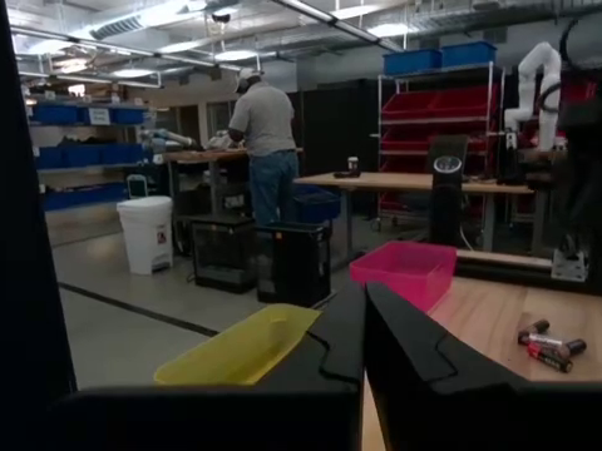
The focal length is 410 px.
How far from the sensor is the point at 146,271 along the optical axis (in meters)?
3.512

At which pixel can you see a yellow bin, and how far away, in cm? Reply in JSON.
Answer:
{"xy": [233, 351], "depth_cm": 42.9}

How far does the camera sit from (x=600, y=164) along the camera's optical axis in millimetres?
432

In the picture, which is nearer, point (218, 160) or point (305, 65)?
point (218, 160)

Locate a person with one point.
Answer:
(262, 139)

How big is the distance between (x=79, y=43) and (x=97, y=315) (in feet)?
13.056

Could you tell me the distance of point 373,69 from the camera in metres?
5.087

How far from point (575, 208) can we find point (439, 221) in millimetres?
1345

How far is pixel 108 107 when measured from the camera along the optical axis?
17.057ft

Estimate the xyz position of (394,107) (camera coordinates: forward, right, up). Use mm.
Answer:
(4029, 942, 1189)

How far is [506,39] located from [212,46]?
11.968ft

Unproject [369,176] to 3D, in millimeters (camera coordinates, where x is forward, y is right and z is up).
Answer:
(3443, 587, 422)

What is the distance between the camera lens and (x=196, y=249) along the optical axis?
3.210m

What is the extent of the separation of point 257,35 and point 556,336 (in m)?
5.415

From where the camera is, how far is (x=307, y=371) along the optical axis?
6.0 centimetres

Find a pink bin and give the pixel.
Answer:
[405,268]

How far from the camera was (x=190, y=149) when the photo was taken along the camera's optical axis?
3974 millimetres

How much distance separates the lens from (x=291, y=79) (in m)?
5.439

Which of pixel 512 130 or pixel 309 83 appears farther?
pixel 309 83

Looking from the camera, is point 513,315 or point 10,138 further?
point 10,138
